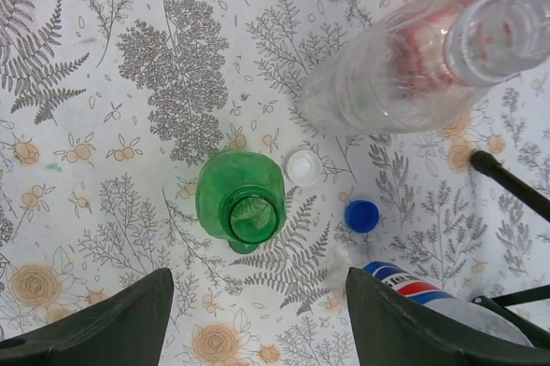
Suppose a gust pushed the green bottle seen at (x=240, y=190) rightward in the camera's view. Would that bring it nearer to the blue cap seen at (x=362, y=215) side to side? yes
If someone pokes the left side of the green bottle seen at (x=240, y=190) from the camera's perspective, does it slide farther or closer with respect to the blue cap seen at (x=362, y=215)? closer
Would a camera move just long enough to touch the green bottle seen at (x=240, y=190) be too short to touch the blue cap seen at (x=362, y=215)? yes
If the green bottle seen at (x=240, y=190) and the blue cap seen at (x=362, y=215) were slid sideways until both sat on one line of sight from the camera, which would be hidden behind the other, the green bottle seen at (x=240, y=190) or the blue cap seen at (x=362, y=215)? the blue cap
